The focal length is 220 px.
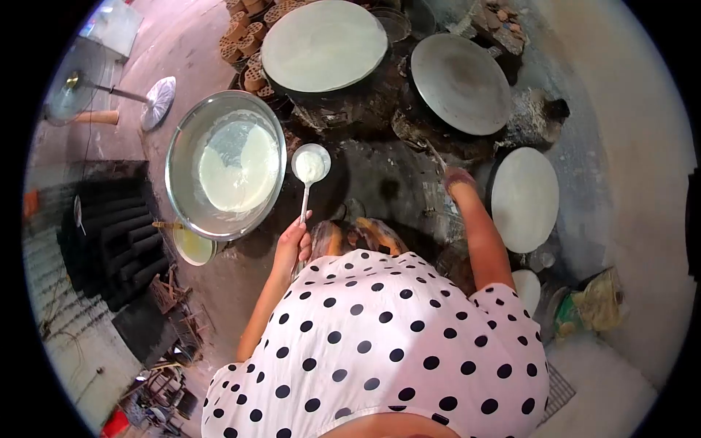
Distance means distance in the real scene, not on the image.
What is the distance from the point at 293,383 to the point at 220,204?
34.78 inches

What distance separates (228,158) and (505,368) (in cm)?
105.2

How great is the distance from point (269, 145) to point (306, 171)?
425 mm

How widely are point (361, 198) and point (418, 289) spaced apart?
3.916ft

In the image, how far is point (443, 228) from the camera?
1.204 meters

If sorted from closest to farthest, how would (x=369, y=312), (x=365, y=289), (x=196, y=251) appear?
1. (x=369, y=312)
2. (x=365, y=289)
3. (x=196, y=251)

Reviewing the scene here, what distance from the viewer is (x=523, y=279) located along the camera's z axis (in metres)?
0.646

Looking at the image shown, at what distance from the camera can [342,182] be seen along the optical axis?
4.626 feet

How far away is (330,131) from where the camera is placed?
47.46 inches

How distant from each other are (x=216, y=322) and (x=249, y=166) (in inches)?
65.72

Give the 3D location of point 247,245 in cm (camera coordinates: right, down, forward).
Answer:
(-79.8, 14.3, 140.3)

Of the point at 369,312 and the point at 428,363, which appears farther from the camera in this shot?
the point at 369,312

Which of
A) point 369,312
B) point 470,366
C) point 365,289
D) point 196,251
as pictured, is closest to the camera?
point 470,366

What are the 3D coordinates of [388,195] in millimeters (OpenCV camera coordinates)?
(164, -186, 1434)

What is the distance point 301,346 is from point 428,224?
1307 mm

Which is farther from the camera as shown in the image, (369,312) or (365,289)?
(365,289)

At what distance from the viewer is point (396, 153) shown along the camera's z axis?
136.0 cm

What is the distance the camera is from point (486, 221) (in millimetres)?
414

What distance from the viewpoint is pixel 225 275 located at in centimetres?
148.5

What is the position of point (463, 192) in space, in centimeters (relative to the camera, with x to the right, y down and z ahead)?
(22.8, -7.2, 46.8)

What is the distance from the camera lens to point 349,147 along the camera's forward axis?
4.286ft

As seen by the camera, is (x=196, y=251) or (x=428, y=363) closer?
(x=428, y=363)

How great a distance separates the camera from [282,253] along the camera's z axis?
42.6 cm
